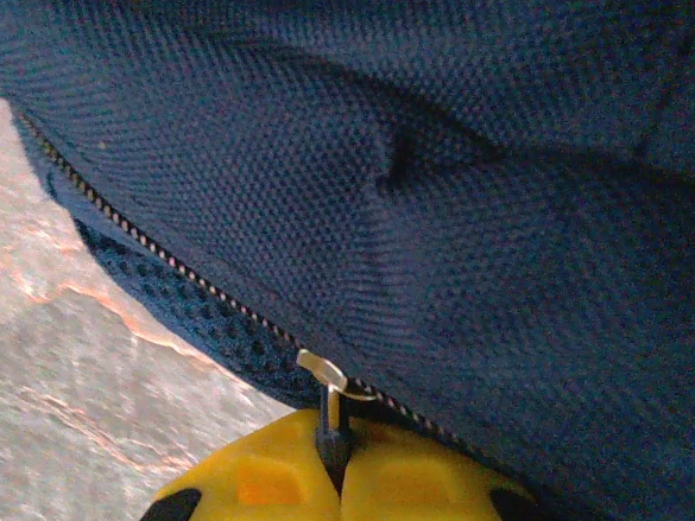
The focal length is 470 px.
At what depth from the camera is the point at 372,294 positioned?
6.4 centimetres

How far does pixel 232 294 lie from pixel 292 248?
1.6 cm

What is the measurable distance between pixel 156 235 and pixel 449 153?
0.047 m

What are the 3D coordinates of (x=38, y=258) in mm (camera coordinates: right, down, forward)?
(-106, -1, 157)

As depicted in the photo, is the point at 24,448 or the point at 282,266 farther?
the point at 24,448

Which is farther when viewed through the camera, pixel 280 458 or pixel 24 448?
pixel 24 448

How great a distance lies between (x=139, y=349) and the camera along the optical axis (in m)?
0.136

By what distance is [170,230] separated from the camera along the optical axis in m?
0.072

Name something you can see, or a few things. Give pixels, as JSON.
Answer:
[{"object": "zip", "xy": [176, 264]}]

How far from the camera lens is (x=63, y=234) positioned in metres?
0.150

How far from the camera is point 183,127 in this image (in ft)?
0.213

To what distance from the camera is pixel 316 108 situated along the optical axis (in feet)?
0.206

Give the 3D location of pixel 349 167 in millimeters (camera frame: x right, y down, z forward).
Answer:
(0, -13, 63)

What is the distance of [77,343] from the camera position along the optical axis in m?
0.150

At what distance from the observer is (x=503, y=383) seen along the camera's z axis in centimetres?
6.0

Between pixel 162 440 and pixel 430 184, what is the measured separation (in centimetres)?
11.5

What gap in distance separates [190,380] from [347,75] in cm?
9.6
